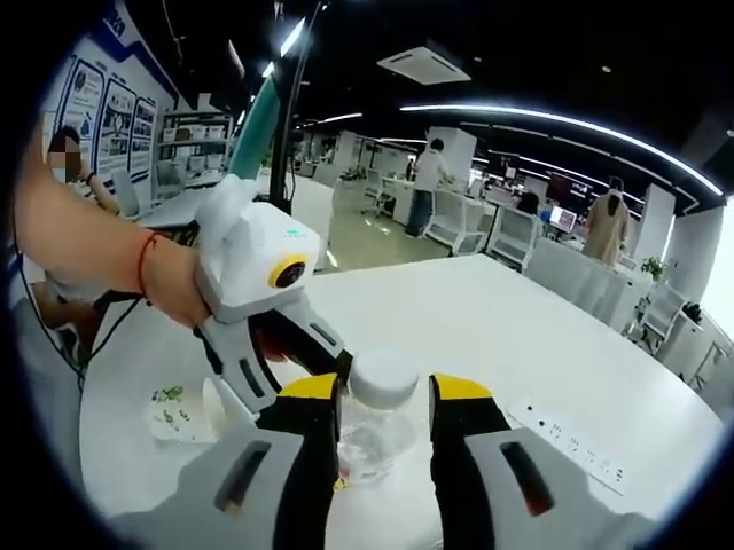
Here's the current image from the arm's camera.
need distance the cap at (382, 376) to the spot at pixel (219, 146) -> Around 4762 millimetres.
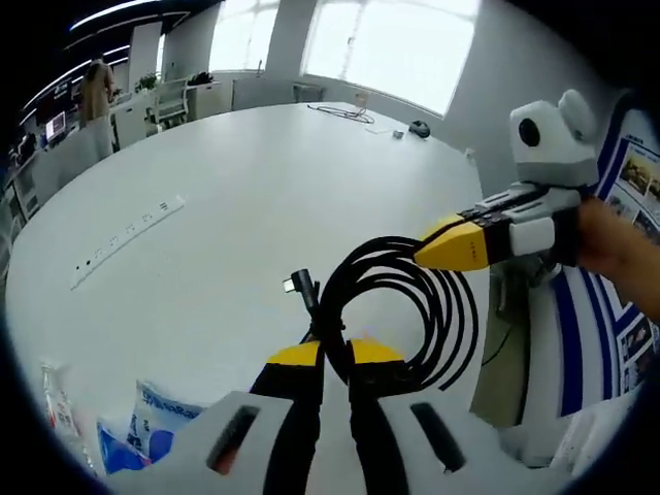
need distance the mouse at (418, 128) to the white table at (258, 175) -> Around 1171 millimetres.
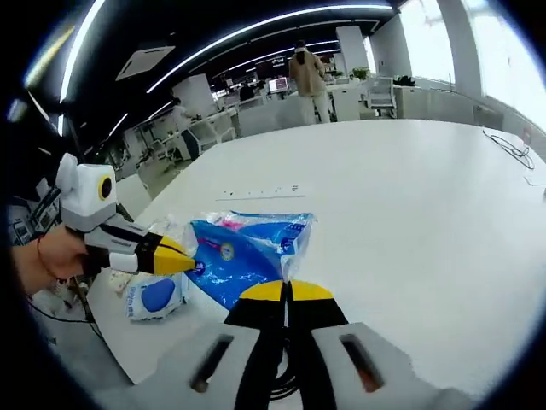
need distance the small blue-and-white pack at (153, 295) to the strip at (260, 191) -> Around 386 millimetres.
